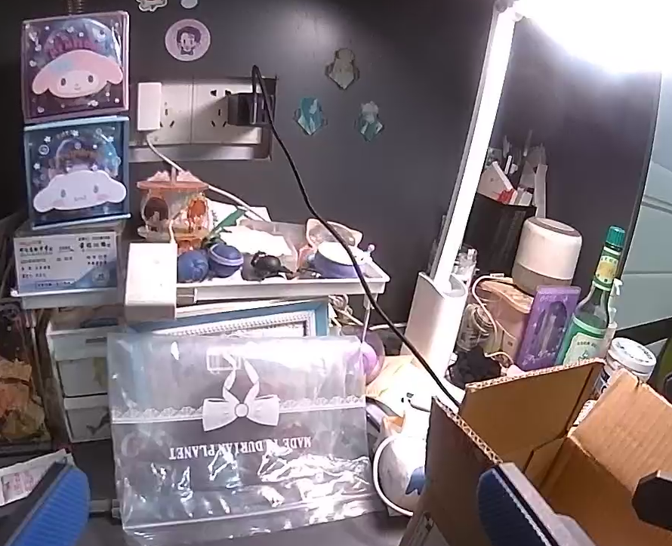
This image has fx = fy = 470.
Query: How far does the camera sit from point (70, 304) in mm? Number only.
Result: 338
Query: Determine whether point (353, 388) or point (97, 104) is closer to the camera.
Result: point (97, 104)
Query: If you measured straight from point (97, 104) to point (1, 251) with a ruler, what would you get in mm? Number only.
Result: 175
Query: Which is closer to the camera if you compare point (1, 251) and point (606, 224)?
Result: point (1, 251)
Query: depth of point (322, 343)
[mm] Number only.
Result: 408
